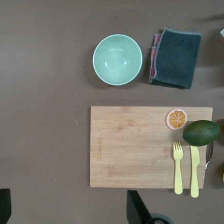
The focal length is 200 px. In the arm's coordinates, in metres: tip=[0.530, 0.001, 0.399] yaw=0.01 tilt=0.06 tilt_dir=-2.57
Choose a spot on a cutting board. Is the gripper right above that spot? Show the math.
Cutting board: at (148, 147)
Going straight down, the gripper lands at: (85, 123)
Gap right in the picture: about 0.176 m
Gap up in the picture: about -0.070 m
Picture right, in the arm's axes = (cos(yaw), sin(yaw)) = (cos(0.01), sin(0.01)) = (1.000, 0.010)
Picture up, in the arm's axes = (-sin(yaw), cos(yaw)) = (-0.010, 1.000)
Move = gap right * picture right + gap up * picture up = 0.176 * (1.000, 0.010) + (-0.070) * (-0.010, 1.000) = (0.177, -0.068) m
Goal = tip + move = (0.530, 0.001) + (0.177, -0.068) = (0.707, -0.067) m
Distance to move = sqrt(0.177^2 + (-0.068)^2) = 0.190 m
Lined up (within 0.02 m)? 0.190 >= 0.02, so no
